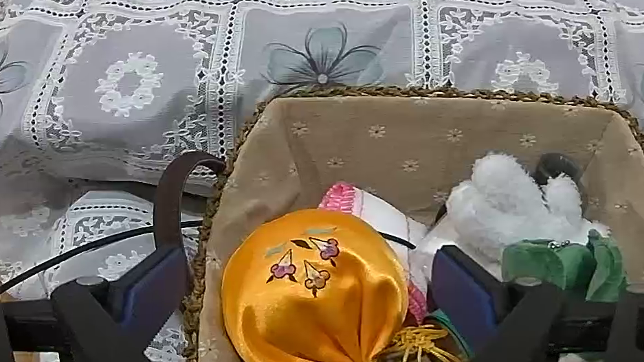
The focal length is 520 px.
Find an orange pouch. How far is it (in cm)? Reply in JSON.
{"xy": [314, 299], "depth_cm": 19.8}
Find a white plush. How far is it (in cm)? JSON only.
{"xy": [506, 203], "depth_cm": 24.9}
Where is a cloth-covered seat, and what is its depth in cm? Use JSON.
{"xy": [170, 45], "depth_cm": 32.2}
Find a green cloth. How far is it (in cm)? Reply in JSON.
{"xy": [561, 265], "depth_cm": 20.3}
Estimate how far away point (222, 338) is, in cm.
20.0
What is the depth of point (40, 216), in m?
0.36
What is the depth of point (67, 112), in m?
0.30
